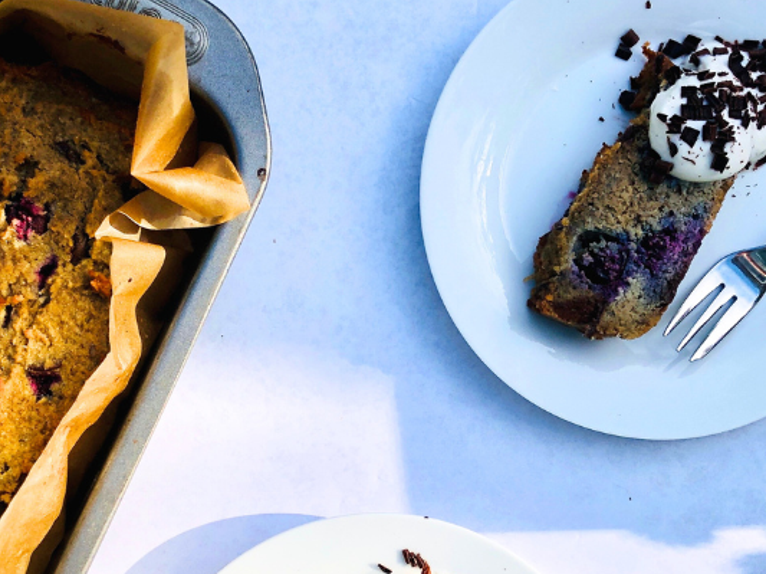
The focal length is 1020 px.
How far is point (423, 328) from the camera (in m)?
0.403
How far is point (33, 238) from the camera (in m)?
0.337
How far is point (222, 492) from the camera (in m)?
0.398
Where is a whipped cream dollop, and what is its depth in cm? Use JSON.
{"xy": [722, 108], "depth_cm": 36.9}
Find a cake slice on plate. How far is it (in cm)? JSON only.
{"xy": [660, 183], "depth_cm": 38.3}
